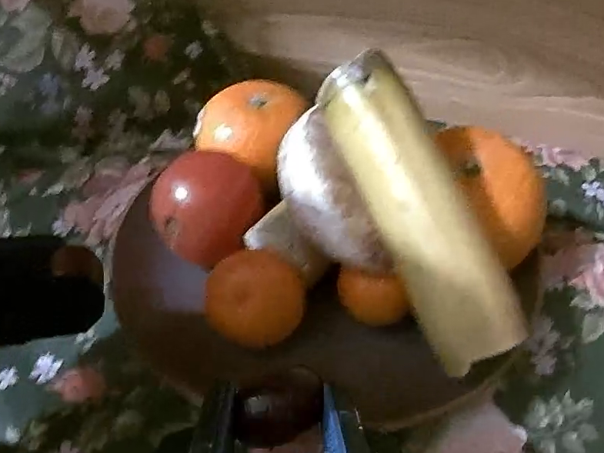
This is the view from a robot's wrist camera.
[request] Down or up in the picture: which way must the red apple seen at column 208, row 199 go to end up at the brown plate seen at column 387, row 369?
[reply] down
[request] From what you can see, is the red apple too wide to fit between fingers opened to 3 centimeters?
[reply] Yes
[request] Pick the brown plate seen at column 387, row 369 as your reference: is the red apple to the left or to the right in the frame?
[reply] left
